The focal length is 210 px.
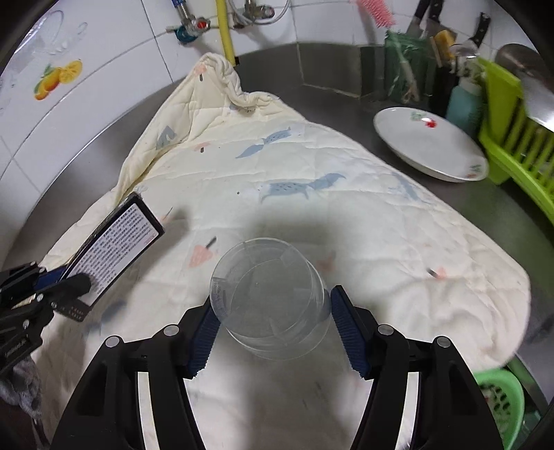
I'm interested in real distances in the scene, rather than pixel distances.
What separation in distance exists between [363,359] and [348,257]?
114 millimetres

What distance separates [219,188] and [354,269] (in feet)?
0.580

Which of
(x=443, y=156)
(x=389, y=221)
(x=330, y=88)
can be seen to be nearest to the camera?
(x=389, y=221)

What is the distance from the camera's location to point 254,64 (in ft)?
1.114

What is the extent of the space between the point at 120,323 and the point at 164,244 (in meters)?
0.105

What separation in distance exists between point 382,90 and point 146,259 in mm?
551

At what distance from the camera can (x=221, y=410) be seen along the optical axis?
0.389 ft

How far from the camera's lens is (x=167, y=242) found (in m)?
0.217

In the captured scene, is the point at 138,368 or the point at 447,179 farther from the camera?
the point at 447,179

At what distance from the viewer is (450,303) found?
12.5 centimetres

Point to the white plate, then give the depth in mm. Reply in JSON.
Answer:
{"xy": [429, 145], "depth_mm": 243}

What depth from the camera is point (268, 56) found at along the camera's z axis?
0.343 metres

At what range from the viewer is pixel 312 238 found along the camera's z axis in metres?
0.186

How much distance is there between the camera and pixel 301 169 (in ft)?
0.776

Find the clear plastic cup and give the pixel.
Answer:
(270, 298)

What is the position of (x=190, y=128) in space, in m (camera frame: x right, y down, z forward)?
(-0.153, -0.192, 0.325)

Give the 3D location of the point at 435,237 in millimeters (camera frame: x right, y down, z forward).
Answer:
(151, 2, 162)

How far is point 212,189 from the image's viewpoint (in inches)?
9.77

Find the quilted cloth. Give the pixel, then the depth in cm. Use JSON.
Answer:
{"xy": [312, 166], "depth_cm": 23.6}

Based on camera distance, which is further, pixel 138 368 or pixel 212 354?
pixel 212 354

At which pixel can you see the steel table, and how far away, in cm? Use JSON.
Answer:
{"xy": [332, 100], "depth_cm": 36.2}
